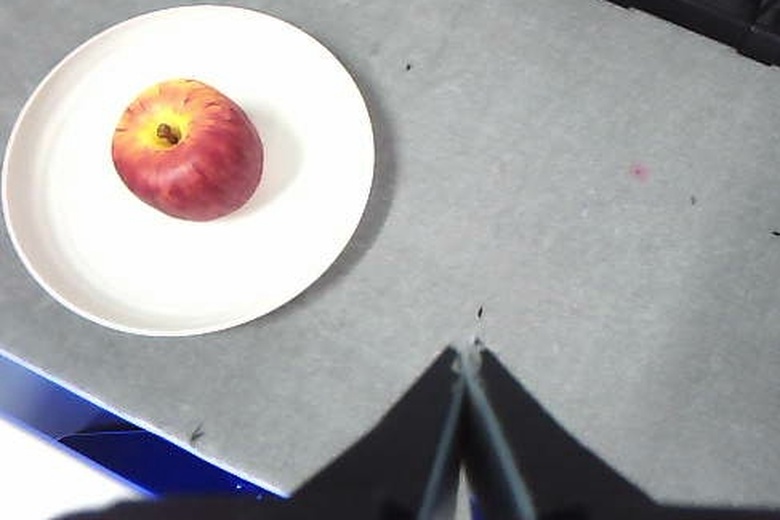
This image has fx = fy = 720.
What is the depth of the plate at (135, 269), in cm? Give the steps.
True span ≈ 19.6 cm
Edges: (4, 171), (372, 171)
Span in pixels = 372 − 4 = 368 px
Depth = focal length × true span / span in pixels = 720 × 19.6 / 368 = 38.3 cm
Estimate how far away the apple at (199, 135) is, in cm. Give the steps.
True span ≈ 6.6 cm
Edges: (153, 205), (226, 96)
Span in pixels = √((226 − 153)² + (205 − 96)²) = 131 px
Depth = focal length × true span / span in pixels = 720 × 6.6 / 131 = 36.3 cm
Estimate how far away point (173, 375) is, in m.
0.384
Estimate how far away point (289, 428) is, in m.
0.380
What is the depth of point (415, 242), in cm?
41.9
